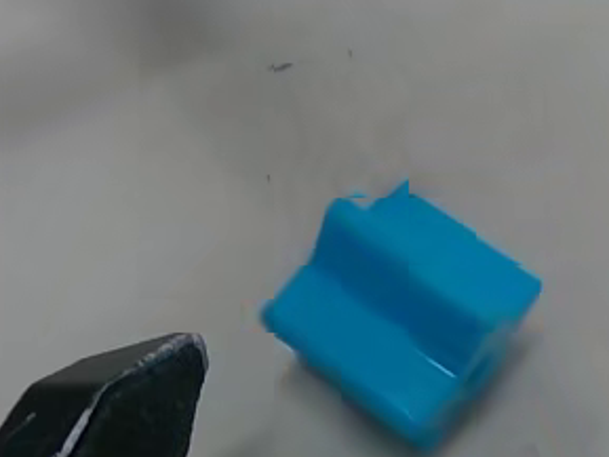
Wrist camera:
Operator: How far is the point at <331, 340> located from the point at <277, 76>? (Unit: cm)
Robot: ~8.3cm
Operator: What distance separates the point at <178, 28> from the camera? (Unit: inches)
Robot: ~7.7in
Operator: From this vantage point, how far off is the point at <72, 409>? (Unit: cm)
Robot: ~7.3cm
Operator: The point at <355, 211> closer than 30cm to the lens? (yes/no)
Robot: Yes
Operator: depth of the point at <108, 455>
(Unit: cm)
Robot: ~7.5cm
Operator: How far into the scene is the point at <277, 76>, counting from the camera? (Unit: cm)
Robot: ~18.6cm
